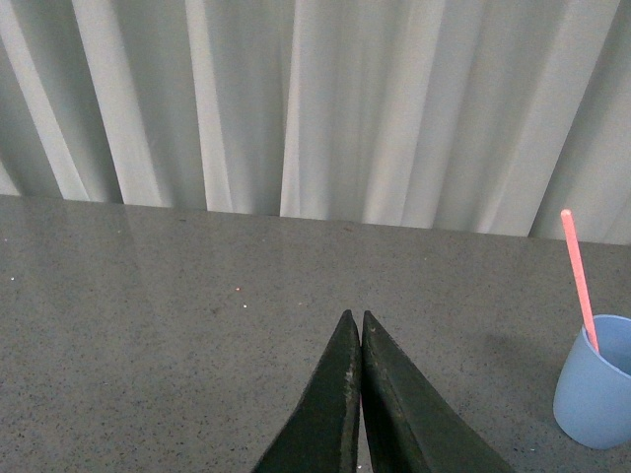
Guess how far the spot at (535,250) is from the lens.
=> roughly 0.620 m
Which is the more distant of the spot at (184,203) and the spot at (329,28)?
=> the spot at (184,203)
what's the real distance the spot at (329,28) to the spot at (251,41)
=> roughly 0.113 m
